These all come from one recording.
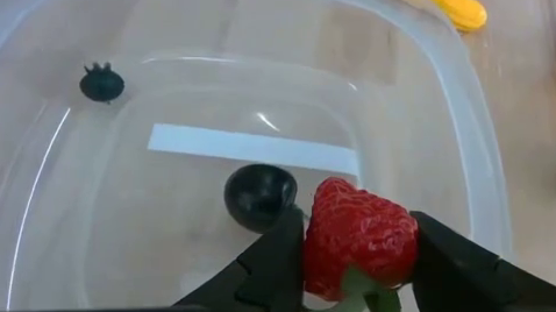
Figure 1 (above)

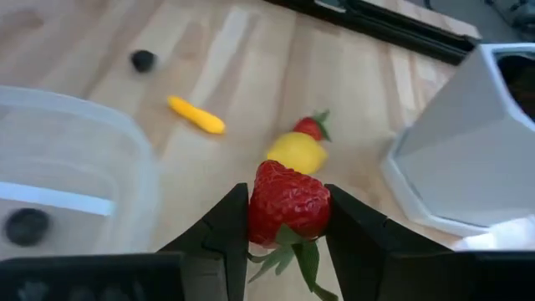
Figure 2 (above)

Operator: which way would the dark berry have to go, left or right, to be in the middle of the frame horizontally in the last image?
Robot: Right.
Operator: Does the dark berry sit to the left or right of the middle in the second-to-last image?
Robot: Left.
